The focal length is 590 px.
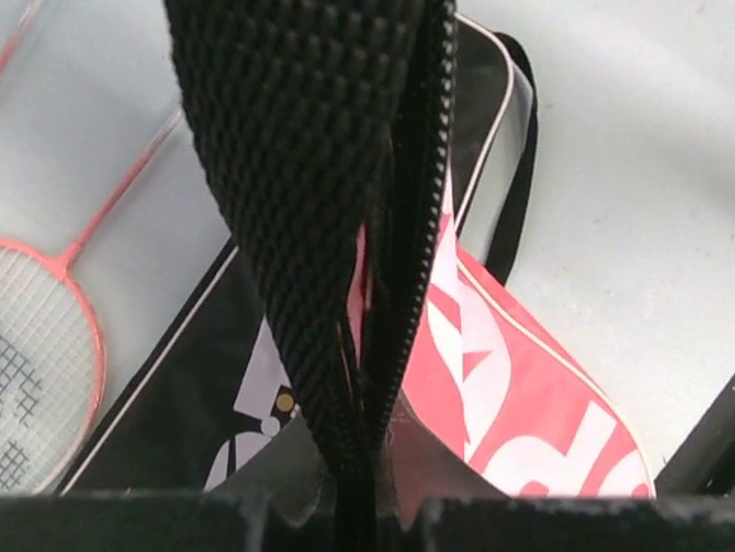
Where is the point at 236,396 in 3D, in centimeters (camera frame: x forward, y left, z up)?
(40.4, 9.0, -8.3)

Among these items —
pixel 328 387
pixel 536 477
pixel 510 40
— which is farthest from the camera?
pixel 510 40

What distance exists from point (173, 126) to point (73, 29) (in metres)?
0.111

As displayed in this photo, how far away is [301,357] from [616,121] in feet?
1.318

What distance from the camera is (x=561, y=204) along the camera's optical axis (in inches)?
16.26

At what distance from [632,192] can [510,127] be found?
9.6 cm

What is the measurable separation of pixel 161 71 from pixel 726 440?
1.586ft

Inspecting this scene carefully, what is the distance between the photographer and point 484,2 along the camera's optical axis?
42.6 cm

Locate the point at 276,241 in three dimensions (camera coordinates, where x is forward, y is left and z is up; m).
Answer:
(0.064, 0.010, 0.004)

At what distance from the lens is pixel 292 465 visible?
0.283 feet

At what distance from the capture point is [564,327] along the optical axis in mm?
409

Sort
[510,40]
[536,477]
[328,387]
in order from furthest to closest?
1. [510,40]
2. [536,477]
3. [328,387]

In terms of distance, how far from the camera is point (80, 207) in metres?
0.446

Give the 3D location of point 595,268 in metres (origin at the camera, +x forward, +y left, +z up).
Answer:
(0.409, -0.158, 0.005)

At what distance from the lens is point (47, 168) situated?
450 mm

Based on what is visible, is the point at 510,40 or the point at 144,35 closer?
the point at 510,40

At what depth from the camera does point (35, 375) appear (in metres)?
0.439

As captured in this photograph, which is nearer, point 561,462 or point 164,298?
point 561,462

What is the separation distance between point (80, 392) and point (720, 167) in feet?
1.592

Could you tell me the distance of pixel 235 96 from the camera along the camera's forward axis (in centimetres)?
5.6

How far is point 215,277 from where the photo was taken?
16.35 inches

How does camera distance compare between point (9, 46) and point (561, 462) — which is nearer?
point (561, 462)

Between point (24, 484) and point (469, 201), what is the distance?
0.387 metres
